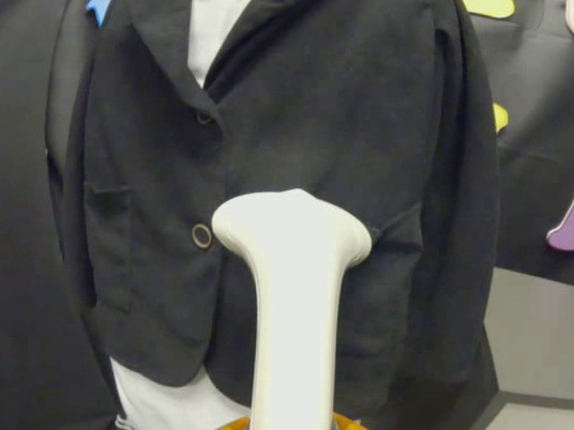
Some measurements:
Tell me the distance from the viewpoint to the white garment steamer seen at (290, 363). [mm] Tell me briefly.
Looks like 114mm.
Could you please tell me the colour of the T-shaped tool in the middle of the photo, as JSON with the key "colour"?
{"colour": "white"}
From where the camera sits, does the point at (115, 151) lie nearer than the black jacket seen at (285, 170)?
nope
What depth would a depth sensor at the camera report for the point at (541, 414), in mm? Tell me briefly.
Looks like 196mm.
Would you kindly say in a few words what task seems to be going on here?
Steaming a jacket
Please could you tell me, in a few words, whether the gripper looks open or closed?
Closed around a handle
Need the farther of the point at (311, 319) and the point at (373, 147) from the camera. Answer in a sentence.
The point at (373, 147), it's more distant.
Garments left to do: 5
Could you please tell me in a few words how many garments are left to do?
5 garments
